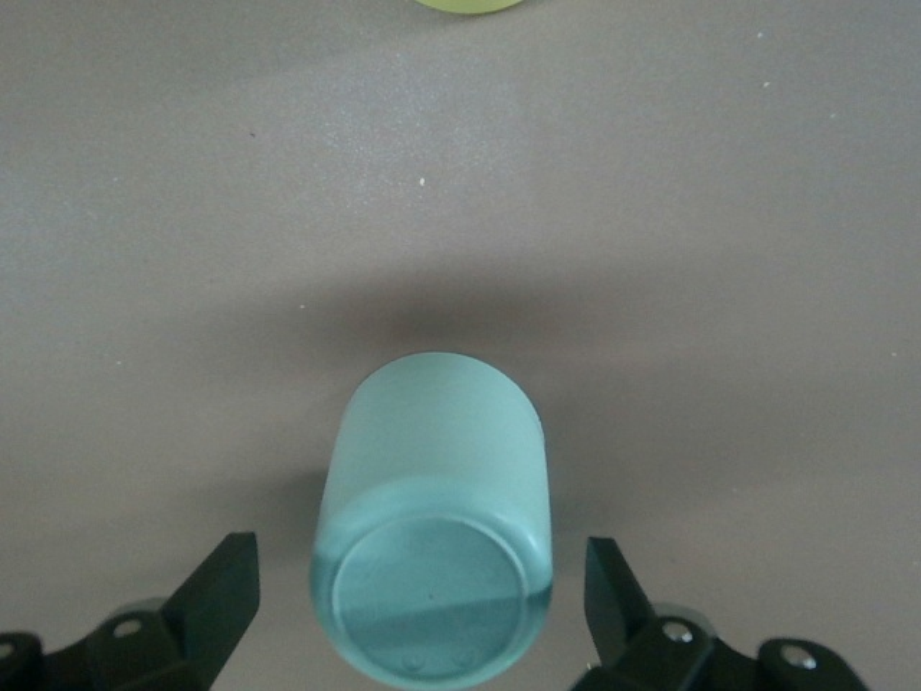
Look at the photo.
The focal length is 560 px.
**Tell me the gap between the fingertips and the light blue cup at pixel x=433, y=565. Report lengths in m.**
0.04 meters

